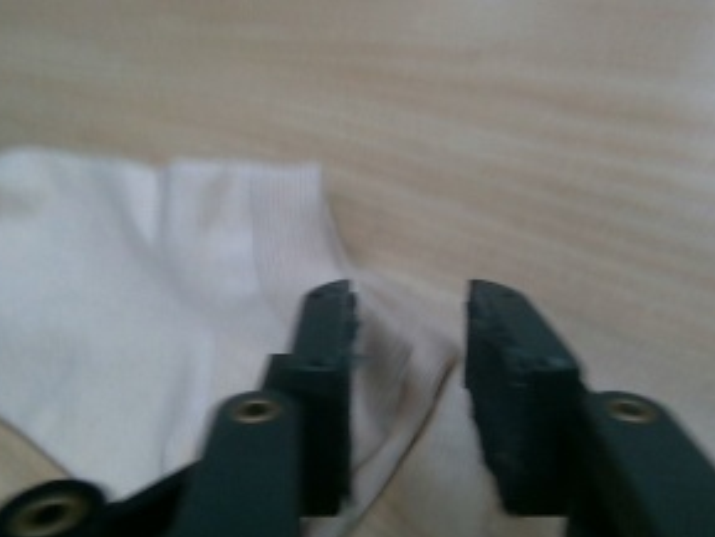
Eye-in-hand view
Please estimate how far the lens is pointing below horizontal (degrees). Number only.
52

